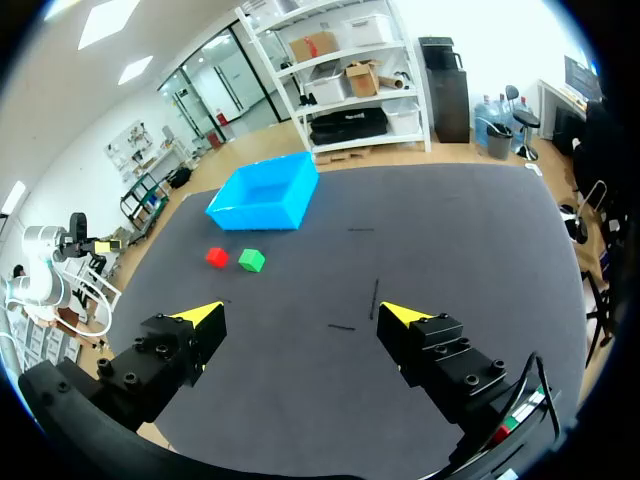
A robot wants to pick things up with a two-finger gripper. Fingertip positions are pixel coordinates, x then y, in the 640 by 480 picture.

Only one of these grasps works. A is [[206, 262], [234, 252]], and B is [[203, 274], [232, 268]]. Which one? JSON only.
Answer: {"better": "A", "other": "misses"}

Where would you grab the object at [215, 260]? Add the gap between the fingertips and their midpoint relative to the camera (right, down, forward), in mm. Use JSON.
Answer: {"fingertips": [[213, 274], [225, 247]], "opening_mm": 69, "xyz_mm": [-190, 58, 422]}

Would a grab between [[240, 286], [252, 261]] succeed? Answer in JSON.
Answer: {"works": false, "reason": "finger_hits_object"}

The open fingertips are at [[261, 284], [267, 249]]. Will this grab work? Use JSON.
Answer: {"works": false, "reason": "slips"}

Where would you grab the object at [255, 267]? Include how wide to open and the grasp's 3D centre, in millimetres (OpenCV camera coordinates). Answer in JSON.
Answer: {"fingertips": [[245, 281], [262, 245]], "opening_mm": 78, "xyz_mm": [-100, 55, 378]}

